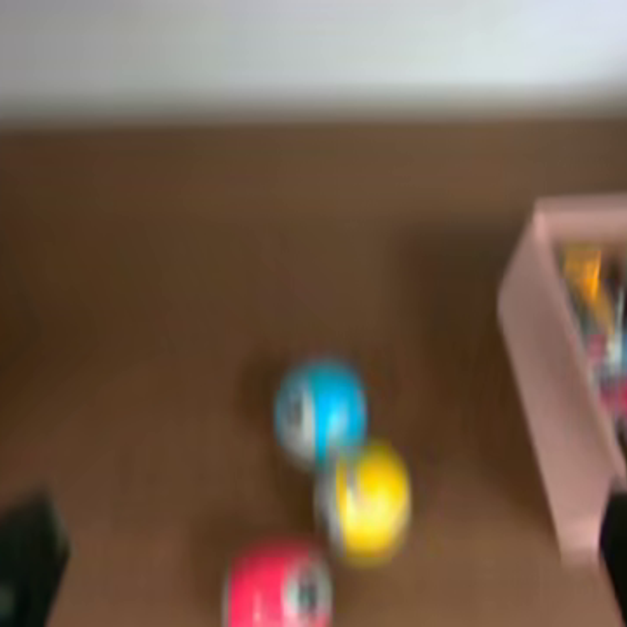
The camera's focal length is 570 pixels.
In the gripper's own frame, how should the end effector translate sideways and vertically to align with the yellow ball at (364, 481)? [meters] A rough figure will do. 0.01 m to the right / 0.15 m down
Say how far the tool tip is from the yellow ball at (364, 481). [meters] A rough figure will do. 0.23 m
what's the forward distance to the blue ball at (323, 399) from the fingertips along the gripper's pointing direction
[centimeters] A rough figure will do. 21 cm
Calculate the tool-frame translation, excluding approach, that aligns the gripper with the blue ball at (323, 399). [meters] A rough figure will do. 0.01 m to the left / 0.12 m down
